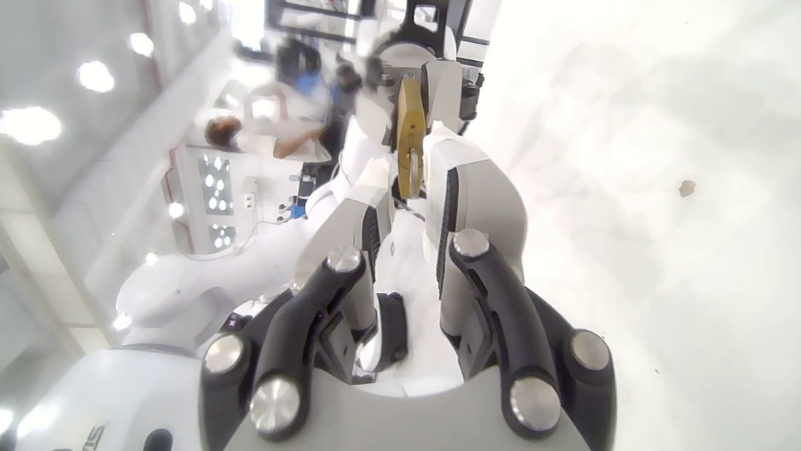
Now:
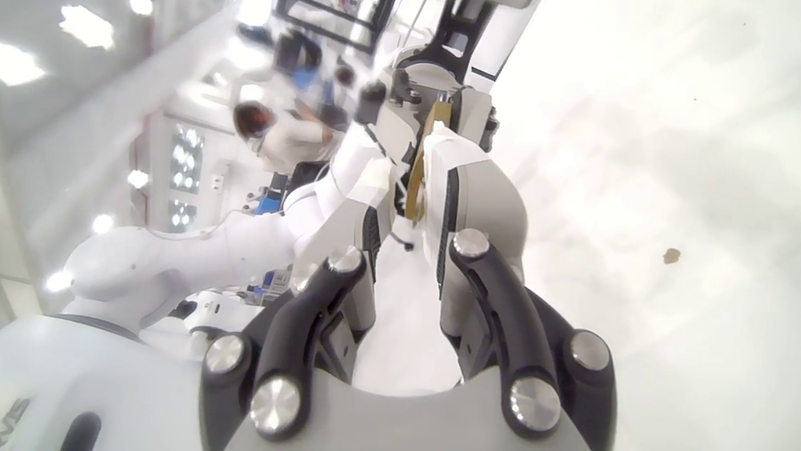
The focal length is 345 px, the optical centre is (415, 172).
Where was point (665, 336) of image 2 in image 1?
[693, 269]
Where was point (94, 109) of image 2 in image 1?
[121, 154]
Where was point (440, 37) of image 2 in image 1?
[409, 14]
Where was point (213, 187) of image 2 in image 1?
[246, 205]
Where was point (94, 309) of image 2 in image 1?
[151, 336]
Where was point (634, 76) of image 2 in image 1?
[623, 12]
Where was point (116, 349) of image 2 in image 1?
[175, 368]
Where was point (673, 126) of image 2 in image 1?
[670, 54]
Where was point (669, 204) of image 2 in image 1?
[678, 135]
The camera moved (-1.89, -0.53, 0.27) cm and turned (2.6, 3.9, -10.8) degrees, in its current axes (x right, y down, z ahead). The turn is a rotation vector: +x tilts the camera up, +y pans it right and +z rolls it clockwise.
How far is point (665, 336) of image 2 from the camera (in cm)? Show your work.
In image 1: (693, 269)
Lens distortion: too large to triangulate
Estimated depth ≈ 25.3 cm
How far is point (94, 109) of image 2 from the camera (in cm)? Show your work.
In image 1: (121, 154)
Lens distortion: too large to triangulate
Estimated depth ≈ 392.8 cm
